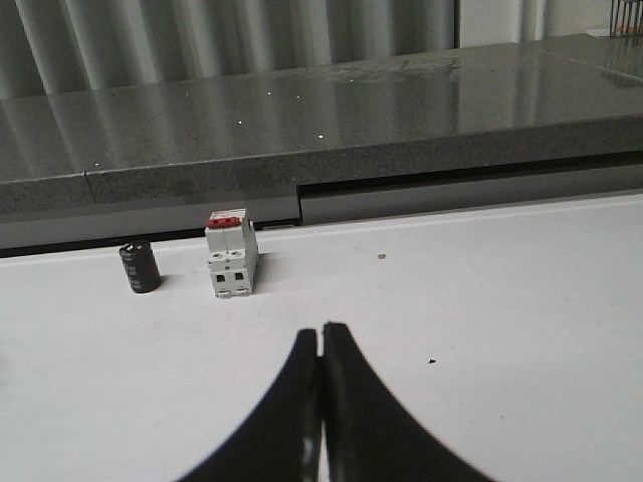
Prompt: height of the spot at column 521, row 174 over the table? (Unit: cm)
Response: 3.4 cm

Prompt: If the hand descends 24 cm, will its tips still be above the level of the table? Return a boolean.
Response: false

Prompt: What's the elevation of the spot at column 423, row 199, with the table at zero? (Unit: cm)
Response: 1.6 cm

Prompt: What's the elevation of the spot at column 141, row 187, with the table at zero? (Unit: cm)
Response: 7.6 cm

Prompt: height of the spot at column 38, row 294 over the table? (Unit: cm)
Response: 0.0 cm

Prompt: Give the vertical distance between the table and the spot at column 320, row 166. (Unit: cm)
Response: 7.7 cm

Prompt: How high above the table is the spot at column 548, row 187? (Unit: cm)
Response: 1.5 cm

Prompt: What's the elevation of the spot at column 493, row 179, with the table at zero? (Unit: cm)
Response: 3.3 cm

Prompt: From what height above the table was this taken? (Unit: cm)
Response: 26.4 cm

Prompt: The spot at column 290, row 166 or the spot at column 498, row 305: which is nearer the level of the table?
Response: the spot at column 498, row 305

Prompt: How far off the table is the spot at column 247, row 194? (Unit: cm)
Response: 4.7 cm

